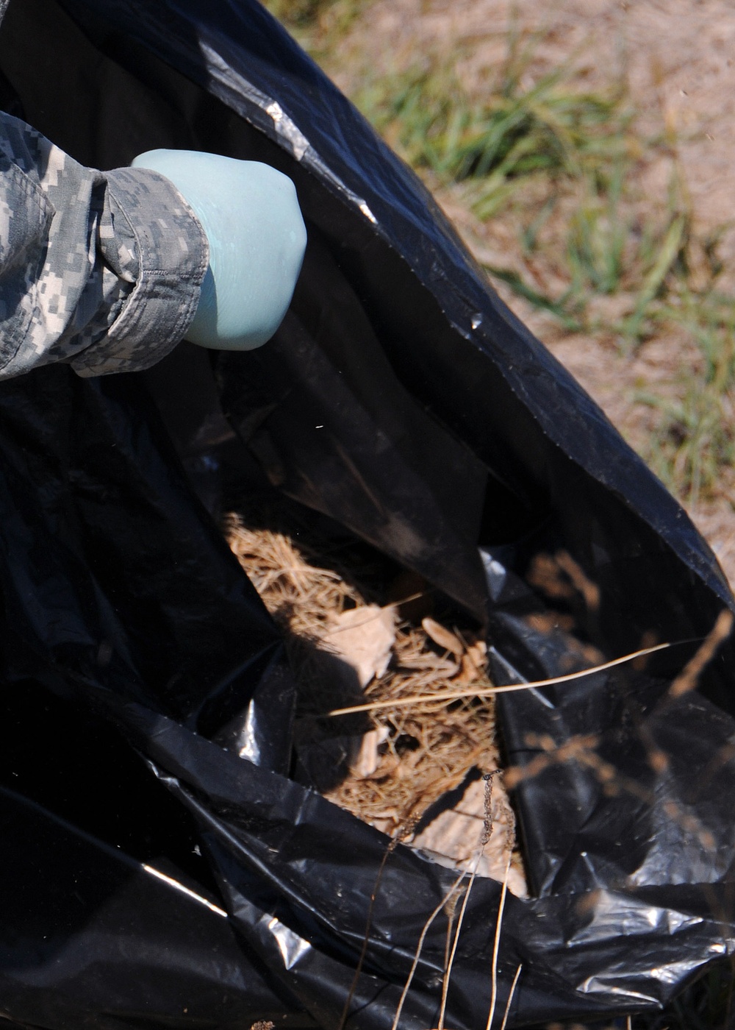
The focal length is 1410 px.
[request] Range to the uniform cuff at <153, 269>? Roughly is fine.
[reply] 69 centimeters
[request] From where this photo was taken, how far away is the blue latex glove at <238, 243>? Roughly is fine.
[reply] 75 centimeters
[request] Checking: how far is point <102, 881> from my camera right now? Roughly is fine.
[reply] 86 centimeters
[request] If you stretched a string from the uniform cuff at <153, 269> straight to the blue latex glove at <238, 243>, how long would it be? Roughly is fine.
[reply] 7 centimeters
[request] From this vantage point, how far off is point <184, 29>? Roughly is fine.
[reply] 82 centimeters
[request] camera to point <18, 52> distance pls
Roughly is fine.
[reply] 86 centimeters
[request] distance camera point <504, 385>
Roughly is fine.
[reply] 86 centimeters
